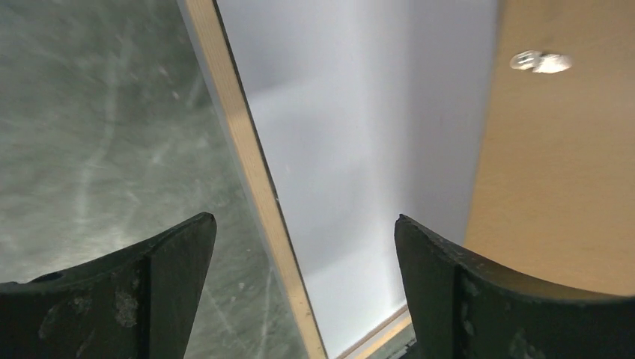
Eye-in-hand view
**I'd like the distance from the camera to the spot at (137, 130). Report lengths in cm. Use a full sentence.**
The camera sees the spot at (137, 130) at a depth of 20.5 centimeters.

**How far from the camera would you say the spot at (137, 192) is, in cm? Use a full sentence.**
Looking through the camera, the spot at (137, 192) is about 21.5 centimeters away.

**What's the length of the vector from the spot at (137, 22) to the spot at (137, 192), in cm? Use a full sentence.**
The direct distance between the spot at (137, 22) and the spot at (137, 192) works out to 10.6 centimeters.

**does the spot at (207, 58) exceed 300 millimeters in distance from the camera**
no

